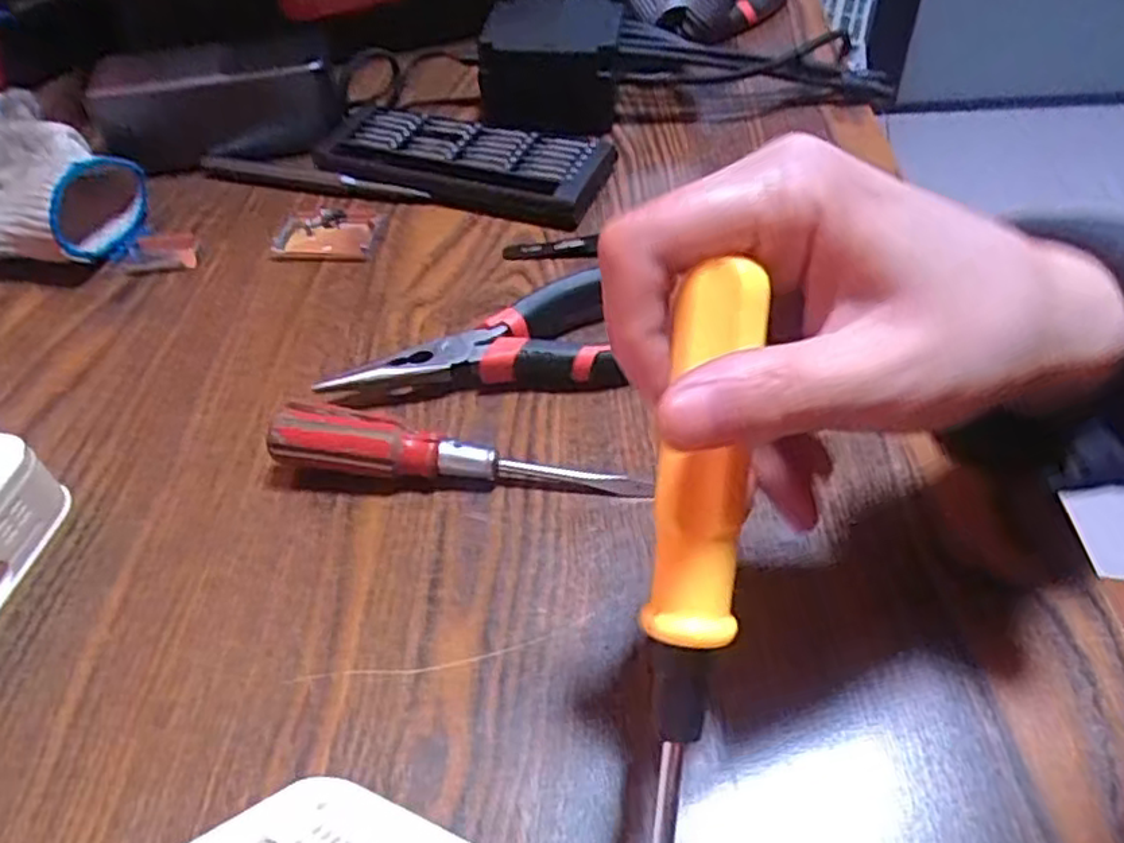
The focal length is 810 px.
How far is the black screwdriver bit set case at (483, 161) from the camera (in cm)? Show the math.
Opposite edges: (320, 144), (601, 188)
True span parallel to the image plane ≈ 15.9 cm
Apparent span = √((601 − 320)² + (188 − 144)²) = 284 px
Distance from the camera = focal length × true span ÷ apparent span = 810 × 15.9 ÷ 284 = 45.3 cm
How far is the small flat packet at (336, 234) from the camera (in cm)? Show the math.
Opposite edges: (277, 232), (382, 235)
True span parallel to the image plane ≈ 5.6 cm
Apparent span = √((382 − 277)² + (235 − 232)²) = 105 px
Distance from the camera = focal length × true span ÷ apparent span = 810 × 5.6 ÷ 105 = 43.2 cm
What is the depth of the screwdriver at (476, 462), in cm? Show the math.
Opposite edges: (268, 427), (651, 495)
True span parallel to the image plane ≈ 14.3 cm
Apparent span = √((651 − 268)² + (495 − 427)²) = 389 px
Distance from the camera = focal length × true span ÷ apparent span = 810 × 14.3 ÷ 389 = 29.8 cm
